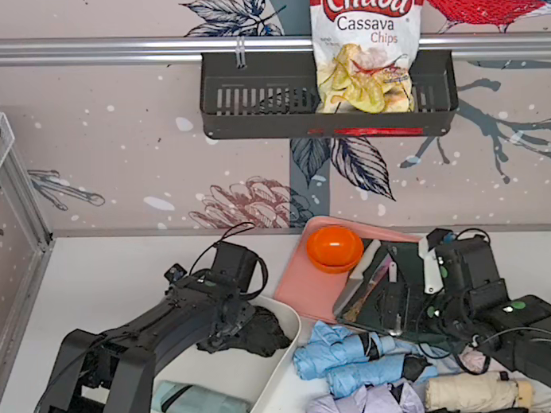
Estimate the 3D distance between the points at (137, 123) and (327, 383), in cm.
60.3
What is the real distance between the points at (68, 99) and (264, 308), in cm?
51.8
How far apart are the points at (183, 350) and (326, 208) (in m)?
0.647
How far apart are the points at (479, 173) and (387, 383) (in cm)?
52.5
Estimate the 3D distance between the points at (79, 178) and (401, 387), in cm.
76.5
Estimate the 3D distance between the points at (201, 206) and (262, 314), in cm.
34.1
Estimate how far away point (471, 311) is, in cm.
68.3
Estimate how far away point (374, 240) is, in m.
1.185
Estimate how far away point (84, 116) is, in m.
1.079
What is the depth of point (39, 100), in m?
1.041
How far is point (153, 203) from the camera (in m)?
1.234
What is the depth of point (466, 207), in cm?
123.1
